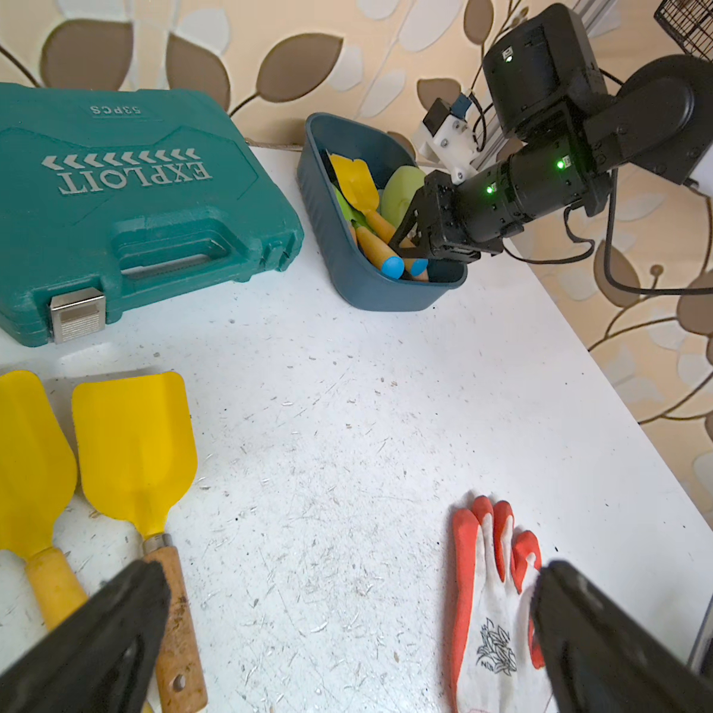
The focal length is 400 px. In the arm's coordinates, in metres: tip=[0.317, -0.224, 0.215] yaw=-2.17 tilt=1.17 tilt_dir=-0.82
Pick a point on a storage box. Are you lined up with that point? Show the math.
Storage box: at (375, 290)
Where the gripper would land if lowered vertically: (200, 637)
Error right in the picture ≈ 0.108 m
Error up in the picture ≈ 0.281 m
Picture right, in the arm's axes = (cos(yaw), sin(yaw)) = (cos(-2.17), sin(-2.17)) = (-0.564, -0.826)
Picture up, in the arm's axes = (-sin(yaw), cos(yaw)) = (0.826, -0.564)
Move = error right × picture right + error up × picture up = 0.108 × (-0.564, -0.826) + 0.281 × (0.826, -0.564) = (0.171, -0.248) m
Target = tip + move = (0.317, -0.224) + (0.171, -0.248) = (0.488, -0.472) m
Length of the move = √(0.171² + (-0.248)²) = 0.301 m
Lined up (within 0.02 m)? 0.301 ≥ 0.02, so no
